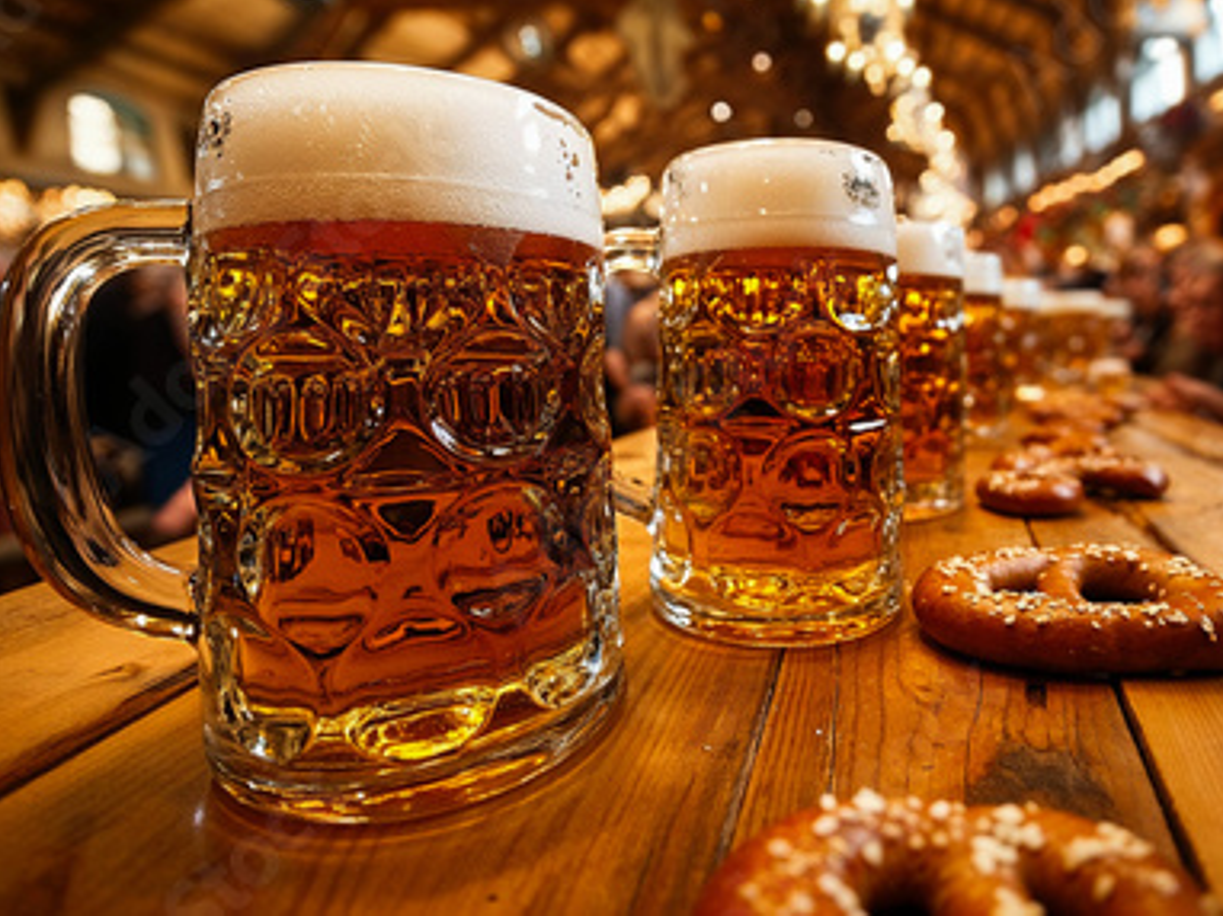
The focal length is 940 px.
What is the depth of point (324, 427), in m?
0.24
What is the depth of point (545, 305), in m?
0.27
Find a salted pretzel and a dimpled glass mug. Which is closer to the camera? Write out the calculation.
Salted pretzel: pixel (1090, 610), depth ≈ 30.6 cm
Dimpled glass mug: pixel (353, 437), depth ≈ 24.6 cm
Depths: 24.6 < 30.6
Closer: dimpled glass mug
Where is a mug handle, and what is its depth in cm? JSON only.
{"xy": [62, 414], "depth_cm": 25.9}
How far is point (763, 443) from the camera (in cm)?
34.9
